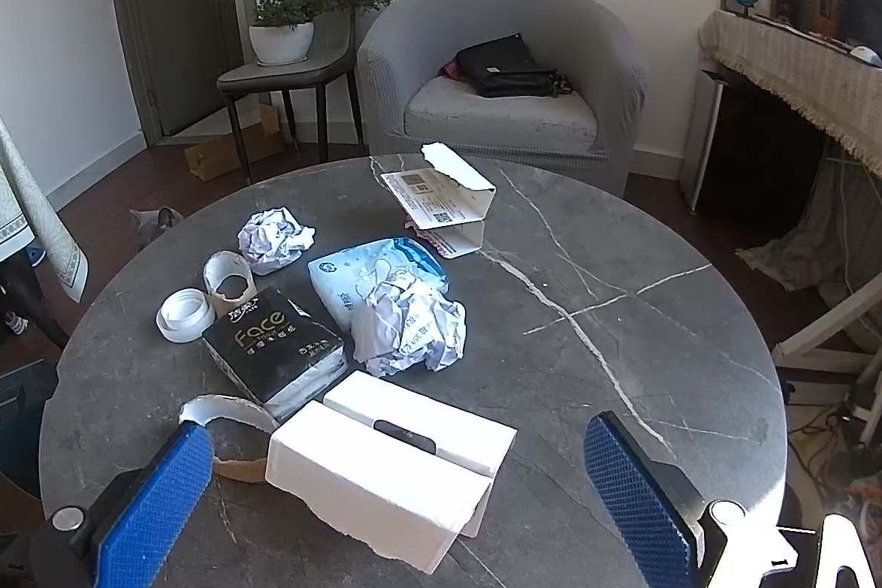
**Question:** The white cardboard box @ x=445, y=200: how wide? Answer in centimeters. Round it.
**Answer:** About 6 cm.

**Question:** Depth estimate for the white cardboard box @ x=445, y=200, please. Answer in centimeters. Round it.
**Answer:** Roughly 33 cm.

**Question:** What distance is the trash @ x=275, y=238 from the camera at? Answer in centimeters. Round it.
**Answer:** Around 30 cm.

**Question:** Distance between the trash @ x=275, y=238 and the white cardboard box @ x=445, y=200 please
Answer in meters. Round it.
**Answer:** 0.12 m

